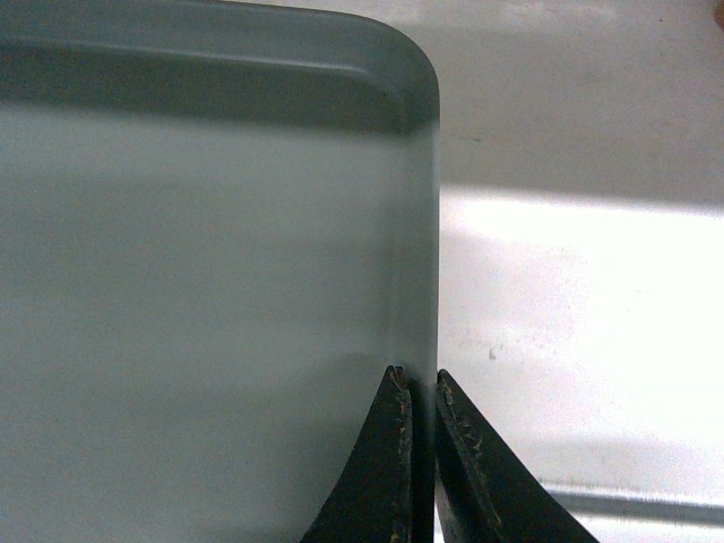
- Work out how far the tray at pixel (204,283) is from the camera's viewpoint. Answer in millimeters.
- 116 millimeters.
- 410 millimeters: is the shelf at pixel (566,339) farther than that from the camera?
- No.
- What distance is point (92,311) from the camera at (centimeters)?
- 11.0 centimeters.
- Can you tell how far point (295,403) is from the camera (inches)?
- 4.1 inches.
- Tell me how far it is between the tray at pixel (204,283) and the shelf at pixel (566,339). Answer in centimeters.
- 12.7 centimeters.
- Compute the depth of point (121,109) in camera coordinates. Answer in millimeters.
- 138 millimeters.
